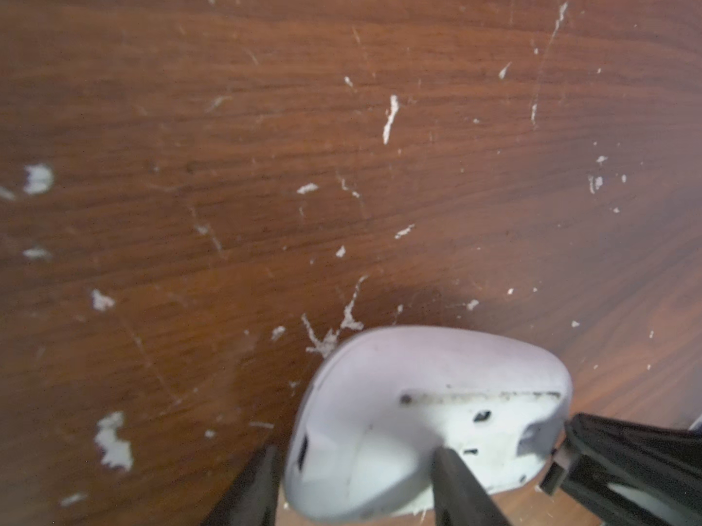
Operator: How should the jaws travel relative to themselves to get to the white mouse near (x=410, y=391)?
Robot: You'd move 1.7 cm to the right, 1.6 cm up and 0.4 cm forward.
